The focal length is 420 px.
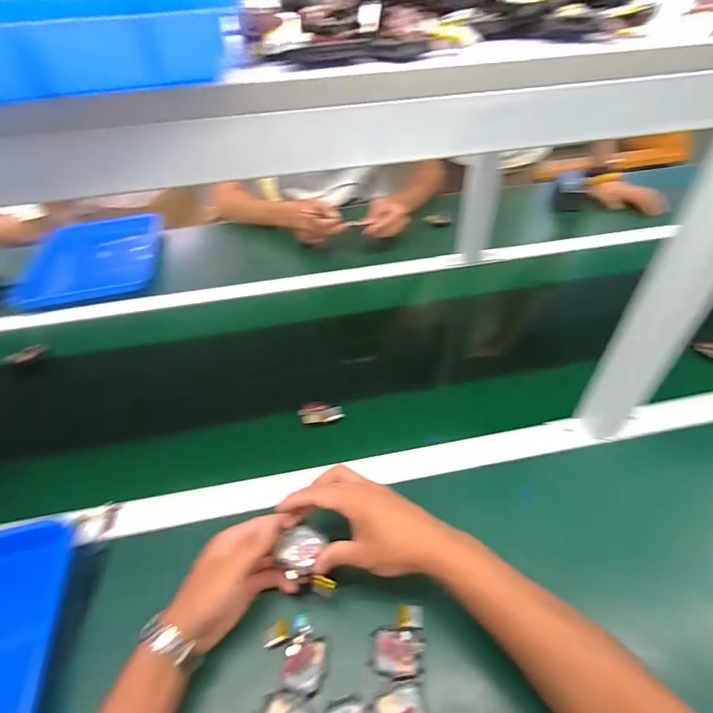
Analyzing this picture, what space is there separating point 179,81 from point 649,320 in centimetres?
46.1

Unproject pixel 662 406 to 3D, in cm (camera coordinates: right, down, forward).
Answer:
(59.3, 9.7, 81.6)

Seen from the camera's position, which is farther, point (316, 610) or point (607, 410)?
point (607, 410)

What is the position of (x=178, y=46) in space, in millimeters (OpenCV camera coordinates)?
(-98, -170, 231)

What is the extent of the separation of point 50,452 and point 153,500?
0.58 meters

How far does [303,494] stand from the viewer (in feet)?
1.28

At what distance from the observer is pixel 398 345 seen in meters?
1.40

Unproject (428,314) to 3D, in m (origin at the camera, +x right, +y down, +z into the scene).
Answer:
(0.215, -0.127, 1.261)

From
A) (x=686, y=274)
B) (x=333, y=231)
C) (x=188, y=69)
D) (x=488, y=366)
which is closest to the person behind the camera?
(x=188, y=69)

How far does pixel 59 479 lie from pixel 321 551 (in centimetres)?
82.4

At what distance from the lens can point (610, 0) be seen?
0.984 feet

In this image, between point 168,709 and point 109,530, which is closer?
point 168,709

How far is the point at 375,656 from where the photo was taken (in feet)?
1.26

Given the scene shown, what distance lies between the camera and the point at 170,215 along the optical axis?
2270 millimetres

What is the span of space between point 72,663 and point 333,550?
0.26 metres

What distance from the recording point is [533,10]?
11.61 inches

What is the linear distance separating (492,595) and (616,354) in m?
0.30

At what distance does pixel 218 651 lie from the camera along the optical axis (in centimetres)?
38.1

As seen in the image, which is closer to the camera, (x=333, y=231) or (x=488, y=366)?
(x=333, y=231)

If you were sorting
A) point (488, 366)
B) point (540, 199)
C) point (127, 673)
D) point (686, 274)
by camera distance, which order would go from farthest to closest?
1. point (488, 366)
2. point (540, 199)
3. point (686, 274)
4. point (127, 673)

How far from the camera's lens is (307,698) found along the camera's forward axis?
1.198 ft

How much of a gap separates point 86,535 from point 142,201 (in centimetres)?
216.8

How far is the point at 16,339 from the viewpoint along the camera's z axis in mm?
797
